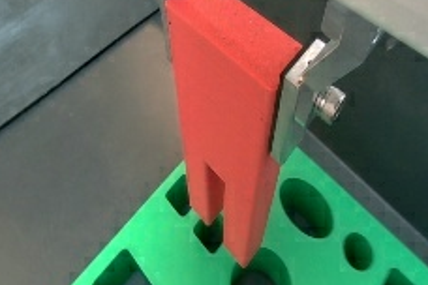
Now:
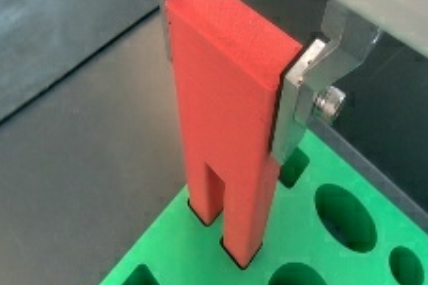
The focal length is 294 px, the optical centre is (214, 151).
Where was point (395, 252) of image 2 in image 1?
[349, 237]
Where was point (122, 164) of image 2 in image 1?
[112, 162]
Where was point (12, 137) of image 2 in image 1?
[13, 140]
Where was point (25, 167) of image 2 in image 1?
[25, 167]
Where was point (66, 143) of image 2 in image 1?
[62, 144]
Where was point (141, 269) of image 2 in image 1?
[125, 254]
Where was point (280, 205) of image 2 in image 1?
hidden
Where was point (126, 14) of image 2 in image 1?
[118, 24]
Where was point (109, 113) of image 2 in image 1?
[101, 116]
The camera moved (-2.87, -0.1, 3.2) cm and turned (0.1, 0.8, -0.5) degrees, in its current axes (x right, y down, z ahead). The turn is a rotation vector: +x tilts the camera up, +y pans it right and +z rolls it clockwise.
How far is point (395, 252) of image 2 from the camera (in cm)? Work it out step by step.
Same point in image 1: (349, 237)
Lens distortion: small, but non-square pixels can throw off triangulation
Depth ≈ 24.6 cm
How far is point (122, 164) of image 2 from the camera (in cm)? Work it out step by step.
Same point in image 1: (112, 162)
Lens distortion: small
Without the rotation = (112, 162) rotated by (-0.1, -0.8, 0.5) degrees = (107, 162)
Shift in x = 107 - 122 = -15 px
Pixels from centre = 107 - 214 = -107 px
Depth = (focal length × move right - pixels from centre × move ahead) / shift = (294 × (-2.87) - (-107) × 3.2) / (-15) = (-843.78 - (-342.4)) / (-15) = -501.38 / (-15) = 33.4 cm
